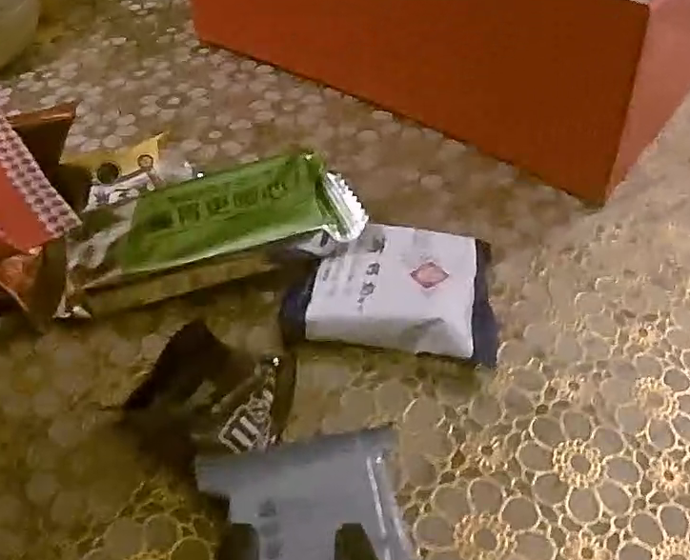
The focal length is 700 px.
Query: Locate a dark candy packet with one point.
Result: (221, 394)
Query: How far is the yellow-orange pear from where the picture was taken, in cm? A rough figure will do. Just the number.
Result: no yellow-orange pear visible
